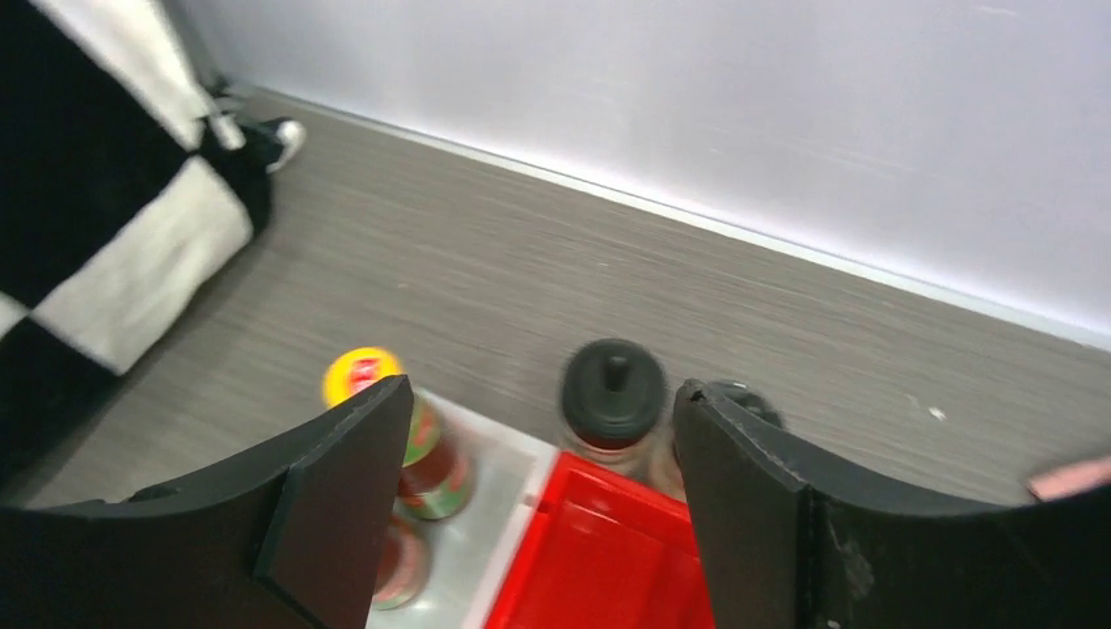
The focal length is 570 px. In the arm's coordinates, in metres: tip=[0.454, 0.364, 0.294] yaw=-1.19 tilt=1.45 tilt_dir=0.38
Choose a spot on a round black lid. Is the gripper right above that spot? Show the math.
Round black lid: pixel (615, 385)
Going straight down, the gripper lands at: (545, 546)
Offset right in the image ≈ 0.038 m
Offset up in the image ≈ 0.074 m
Image right, in the arm's axes = (cos(yaw), sin(yaw)) = (cos(-1.19), sin(-1.19)) = (0.372, -0.928)
Image up, in the arm's axes = (-sin(yaw), cos(yaw)) = (0.928, 0.372)
Move = offset right * image right + offset up * image up = 0.038 * (0.372, -0.928) + 0.074 * (0.928, 0.372) = (0.083, -0.008) m
New position = tip + move = (0.454, 0.364) + (0.083, -0.008) = (0.537, 0.356) m
Length of the move = sqrt(0.083^2 + (-0.008)^2) = 0.083 m
Lined up (within 0.02 m)? 0.083 >= 0.02, so no
